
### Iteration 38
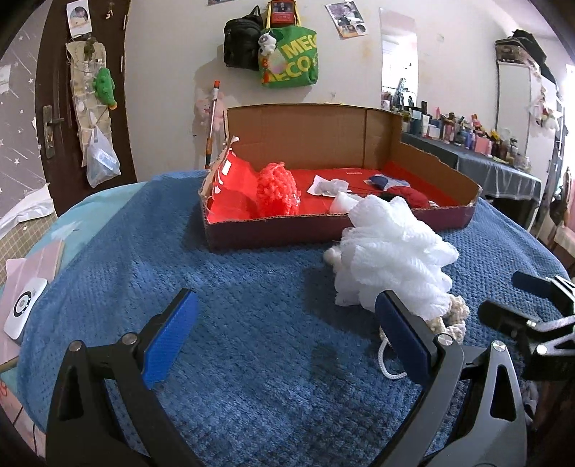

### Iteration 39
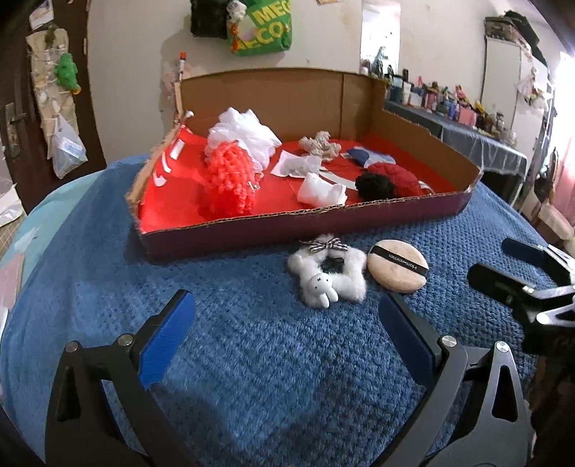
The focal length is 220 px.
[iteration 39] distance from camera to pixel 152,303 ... 14 cm.
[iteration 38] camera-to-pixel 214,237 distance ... 21 cm.
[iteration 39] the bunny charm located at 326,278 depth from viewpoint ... 14 cm.
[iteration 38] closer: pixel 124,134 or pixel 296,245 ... Pixel 296,245.
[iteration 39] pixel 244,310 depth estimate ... 14 cm.
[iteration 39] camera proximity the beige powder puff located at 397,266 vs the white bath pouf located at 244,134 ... The beige powder puff.
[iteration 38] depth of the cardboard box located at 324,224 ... 21 cm.
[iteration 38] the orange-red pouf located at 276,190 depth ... 24 cm.
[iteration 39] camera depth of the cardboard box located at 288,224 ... 16 cm.
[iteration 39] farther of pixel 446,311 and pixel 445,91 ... Pixel 445,91.
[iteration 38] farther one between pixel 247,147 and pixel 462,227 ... Pixel 247,147.
